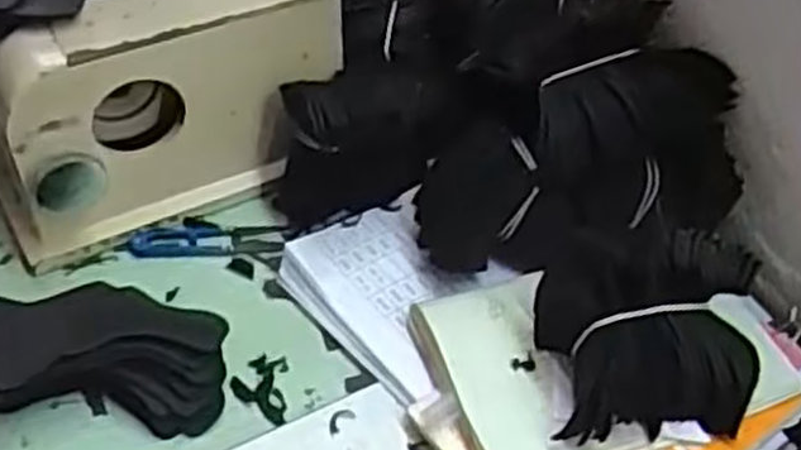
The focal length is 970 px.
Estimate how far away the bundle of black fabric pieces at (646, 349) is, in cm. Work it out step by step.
Opposite edges: (535, 344), (753, 344)
Physical span ≈ 12.3 cm
Span in pixels = 753 - 535 = 218 px
Depth = focal length · physical span / span in pixels = 970 · 12.3 / 218 = 54.7 cm
